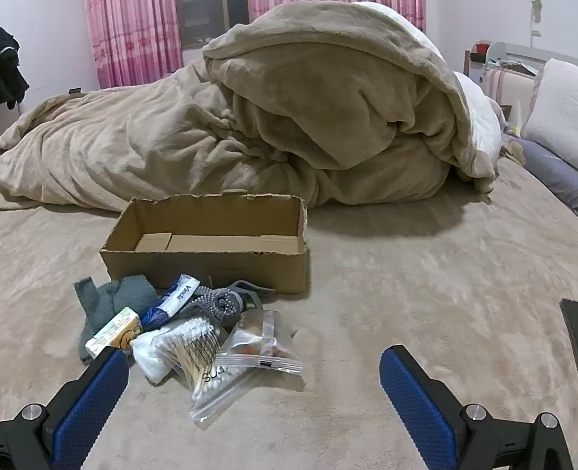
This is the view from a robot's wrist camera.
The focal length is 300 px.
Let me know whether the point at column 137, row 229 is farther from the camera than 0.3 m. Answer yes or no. Yes
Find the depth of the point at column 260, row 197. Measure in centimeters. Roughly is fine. 42 cm
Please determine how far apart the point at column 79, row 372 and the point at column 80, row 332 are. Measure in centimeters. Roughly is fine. 6 cm
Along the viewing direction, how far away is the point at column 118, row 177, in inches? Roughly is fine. 19 in
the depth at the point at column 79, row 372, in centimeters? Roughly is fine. 24 cm
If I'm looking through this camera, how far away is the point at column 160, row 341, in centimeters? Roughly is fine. 24 cm
